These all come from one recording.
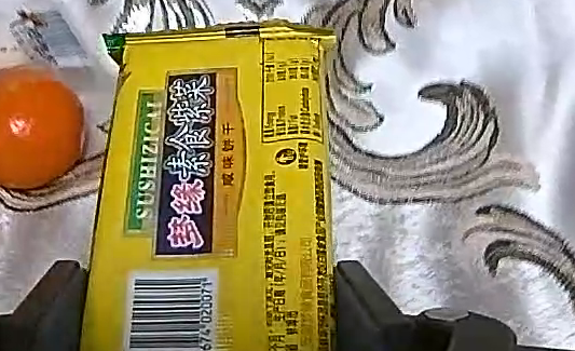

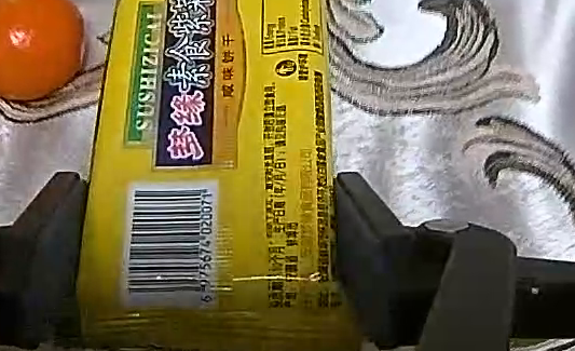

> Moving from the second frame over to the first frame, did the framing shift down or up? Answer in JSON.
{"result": "up"}
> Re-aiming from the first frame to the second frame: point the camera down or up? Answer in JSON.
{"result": "down"}
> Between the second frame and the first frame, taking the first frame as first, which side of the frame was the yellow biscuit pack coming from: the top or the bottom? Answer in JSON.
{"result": "the bottom"}
